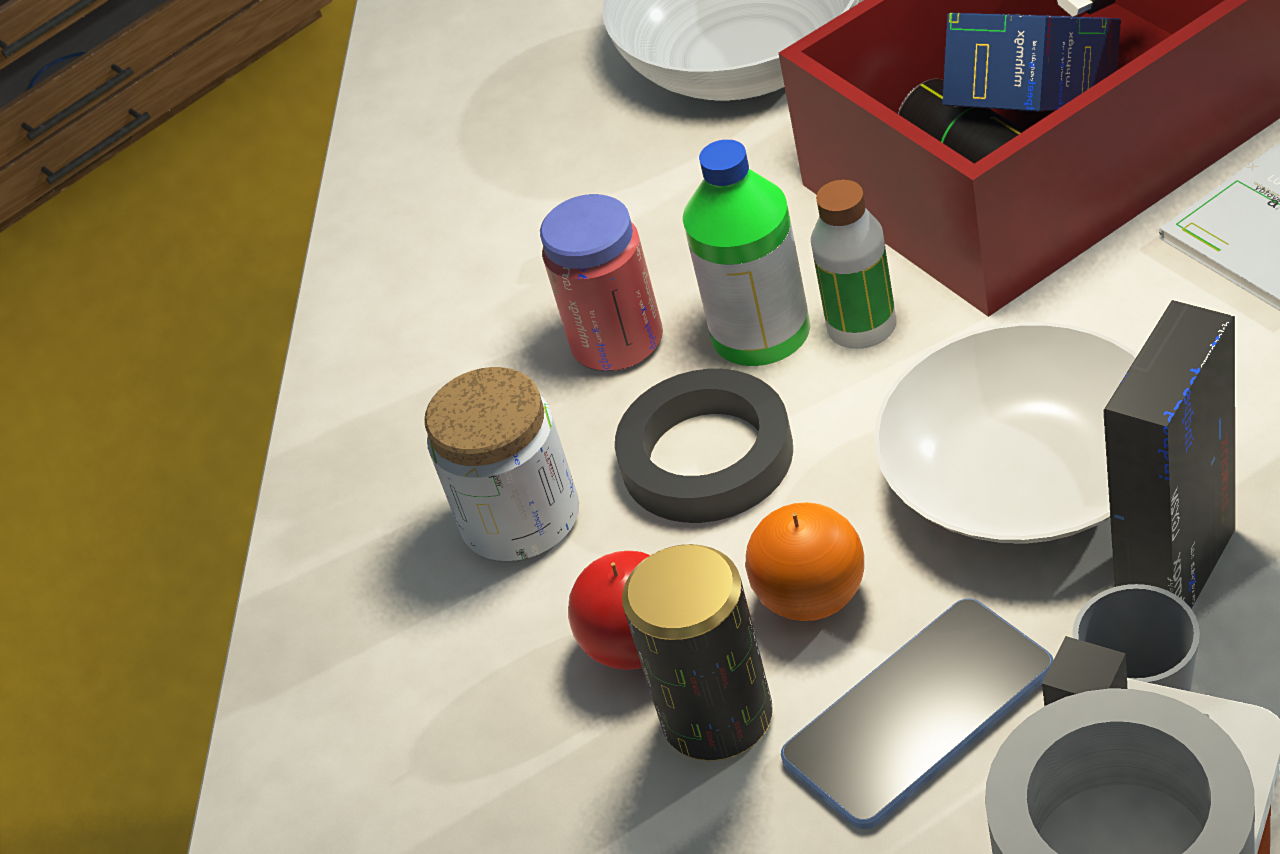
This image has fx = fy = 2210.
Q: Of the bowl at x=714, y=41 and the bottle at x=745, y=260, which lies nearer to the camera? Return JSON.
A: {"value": "bottle"}
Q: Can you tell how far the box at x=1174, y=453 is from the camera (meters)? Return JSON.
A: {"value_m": 1.16}
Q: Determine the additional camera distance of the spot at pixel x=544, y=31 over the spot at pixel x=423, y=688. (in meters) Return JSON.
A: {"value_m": 0.45}
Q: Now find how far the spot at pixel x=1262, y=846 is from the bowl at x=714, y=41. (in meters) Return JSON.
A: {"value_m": 0.88}
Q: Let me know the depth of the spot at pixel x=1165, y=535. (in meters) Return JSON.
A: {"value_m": 1.20}
